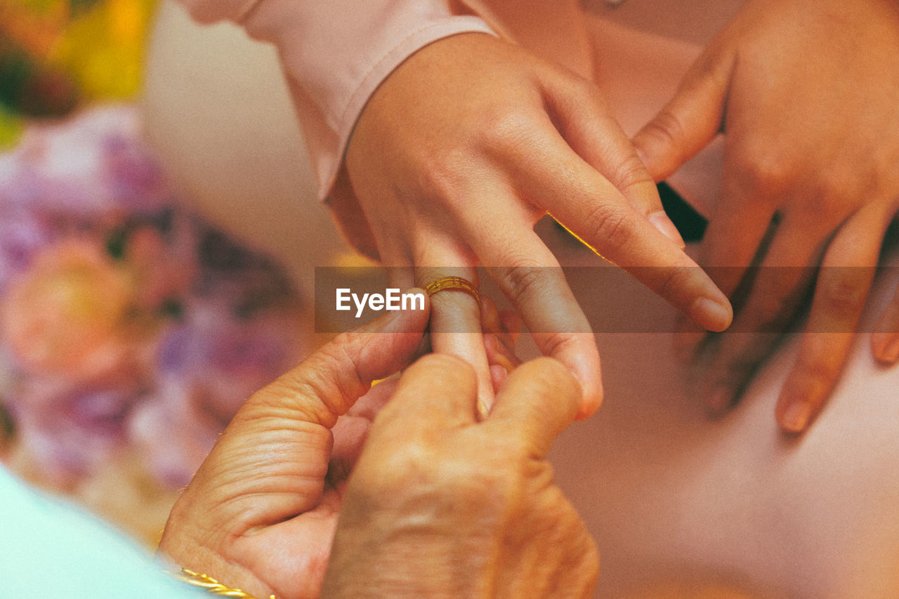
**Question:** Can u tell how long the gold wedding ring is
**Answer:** 1.9 centimetres

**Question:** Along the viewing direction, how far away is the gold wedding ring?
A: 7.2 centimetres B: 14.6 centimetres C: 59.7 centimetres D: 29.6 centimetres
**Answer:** D

